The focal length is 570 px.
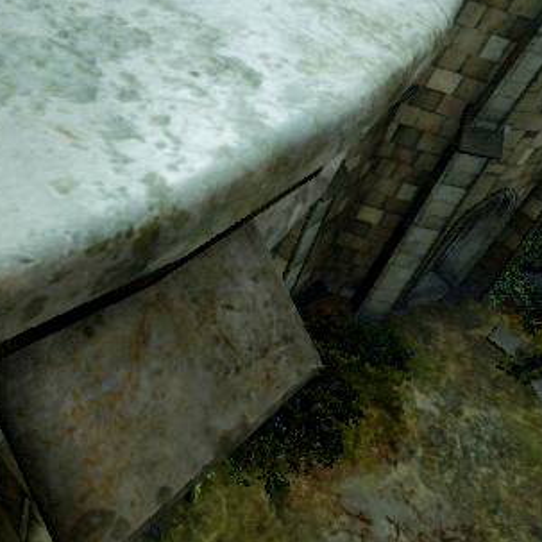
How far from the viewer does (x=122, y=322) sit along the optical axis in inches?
50.4

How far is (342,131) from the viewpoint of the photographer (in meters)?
1.43

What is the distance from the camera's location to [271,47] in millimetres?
1488

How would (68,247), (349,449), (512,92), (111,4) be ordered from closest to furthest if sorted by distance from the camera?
(68,247), (111,4), (512,92), (349,449)

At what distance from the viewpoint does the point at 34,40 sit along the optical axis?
1.18 m

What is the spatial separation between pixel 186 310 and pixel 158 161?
0.48 meters

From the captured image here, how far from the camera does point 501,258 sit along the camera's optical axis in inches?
689

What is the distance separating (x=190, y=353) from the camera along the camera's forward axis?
4.62 ft

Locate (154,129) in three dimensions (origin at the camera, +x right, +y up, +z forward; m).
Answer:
(-0.23, 0.27, 1.10)

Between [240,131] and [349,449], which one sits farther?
[349,449]

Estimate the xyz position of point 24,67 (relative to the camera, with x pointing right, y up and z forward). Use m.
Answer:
(-0.50, 0.41, 1.10)

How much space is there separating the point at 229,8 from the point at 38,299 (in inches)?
42.3

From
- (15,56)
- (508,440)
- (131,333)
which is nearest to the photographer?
(15,56)

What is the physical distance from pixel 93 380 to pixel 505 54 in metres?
12.6

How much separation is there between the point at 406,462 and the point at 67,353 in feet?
43.8

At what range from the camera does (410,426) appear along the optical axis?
14.1 metres

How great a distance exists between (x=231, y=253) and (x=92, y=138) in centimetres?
60

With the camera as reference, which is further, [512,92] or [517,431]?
[517,431]

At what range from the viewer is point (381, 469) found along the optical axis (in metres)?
13.0

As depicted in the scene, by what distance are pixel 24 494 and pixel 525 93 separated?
498 inches

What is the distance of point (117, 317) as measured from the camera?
50.1 inches

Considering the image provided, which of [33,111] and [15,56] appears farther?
[15,56]

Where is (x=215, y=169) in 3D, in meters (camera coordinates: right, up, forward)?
(-0.11, 0.19, 1.08)
